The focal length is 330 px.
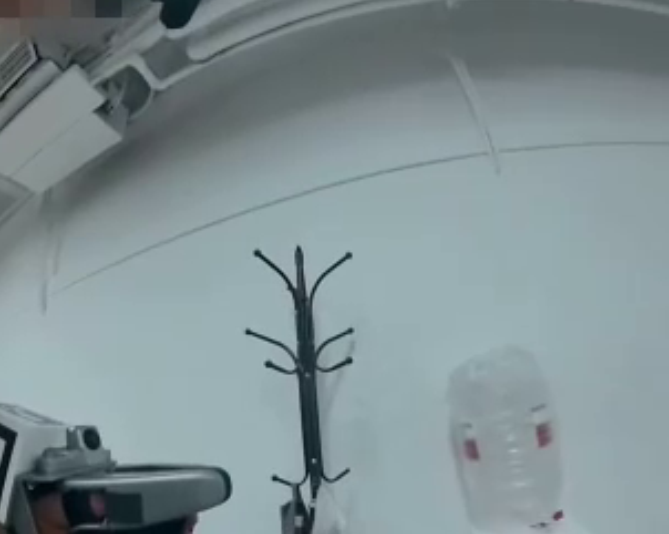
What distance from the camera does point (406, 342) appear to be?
1.126 metres

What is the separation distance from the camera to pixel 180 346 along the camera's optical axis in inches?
54.82

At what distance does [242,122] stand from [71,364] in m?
1.698

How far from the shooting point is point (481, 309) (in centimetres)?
110.7

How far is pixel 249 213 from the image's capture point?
158.0 cm

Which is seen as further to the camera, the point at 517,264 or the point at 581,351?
the point at 517,264

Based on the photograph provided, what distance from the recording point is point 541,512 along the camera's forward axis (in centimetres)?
60.2

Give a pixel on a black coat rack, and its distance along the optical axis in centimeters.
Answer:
(300, 366), 93.7 centimeters

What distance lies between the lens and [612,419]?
32.85 inches

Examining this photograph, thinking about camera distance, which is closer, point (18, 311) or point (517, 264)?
point (517, 264)

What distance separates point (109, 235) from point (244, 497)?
1747 mm

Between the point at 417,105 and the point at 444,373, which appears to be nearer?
the point at 444,373

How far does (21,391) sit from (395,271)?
259.7 centimetres

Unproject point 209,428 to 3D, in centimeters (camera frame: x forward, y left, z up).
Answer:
(118.7, 51.5, -63.2)

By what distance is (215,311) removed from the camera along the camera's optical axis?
1.408 meters

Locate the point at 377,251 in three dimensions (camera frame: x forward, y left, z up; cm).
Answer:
(130.6, -16.4, 6.1)

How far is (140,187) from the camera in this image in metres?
1.973

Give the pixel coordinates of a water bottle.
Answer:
(508, 442)

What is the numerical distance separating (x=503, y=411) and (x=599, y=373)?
0.497 metres
